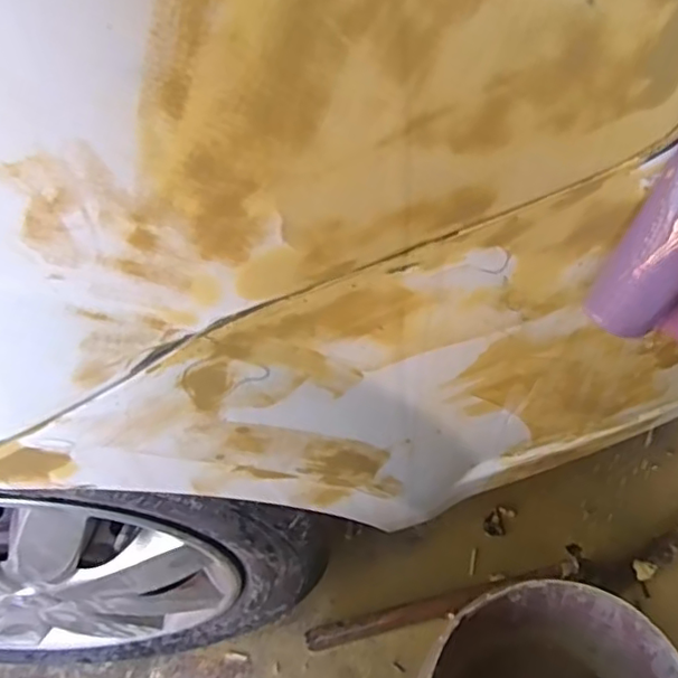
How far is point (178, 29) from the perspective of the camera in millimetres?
244

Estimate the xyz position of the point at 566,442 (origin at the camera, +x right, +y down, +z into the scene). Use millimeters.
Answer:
(208, 94, 566)

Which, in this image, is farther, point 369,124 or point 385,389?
point 385,389

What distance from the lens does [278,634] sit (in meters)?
0.89

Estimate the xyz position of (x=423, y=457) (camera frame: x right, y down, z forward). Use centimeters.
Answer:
(7.0, 9.3, 51.0)

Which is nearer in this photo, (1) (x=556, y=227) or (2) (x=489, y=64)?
(2) (x=489, y=64)

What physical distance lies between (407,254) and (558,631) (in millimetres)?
629

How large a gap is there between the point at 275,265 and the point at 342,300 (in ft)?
0.15

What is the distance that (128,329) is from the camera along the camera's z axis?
0.36 m

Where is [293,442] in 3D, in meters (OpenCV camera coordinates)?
(-0.026, 0.068, 0.437)

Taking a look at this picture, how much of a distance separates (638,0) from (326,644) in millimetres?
808

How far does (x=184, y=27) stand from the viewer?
24.3cm

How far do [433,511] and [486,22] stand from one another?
1.560 feet

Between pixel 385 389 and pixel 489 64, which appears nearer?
pixel 489 64

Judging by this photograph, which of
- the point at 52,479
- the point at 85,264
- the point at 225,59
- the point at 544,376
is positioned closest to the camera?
the point at 225,59

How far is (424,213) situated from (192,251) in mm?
110

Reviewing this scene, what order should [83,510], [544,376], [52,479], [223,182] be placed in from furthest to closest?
[83,510] > [544,376] > [52,479] > [223,182]

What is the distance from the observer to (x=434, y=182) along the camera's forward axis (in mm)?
300

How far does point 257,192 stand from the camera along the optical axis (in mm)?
297

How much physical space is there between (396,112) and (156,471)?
0.874 feet

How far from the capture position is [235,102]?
26.5 centimetres

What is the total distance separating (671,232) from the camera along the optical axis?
314 millimetres

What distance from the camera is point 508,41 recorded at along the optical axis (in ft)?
0.83
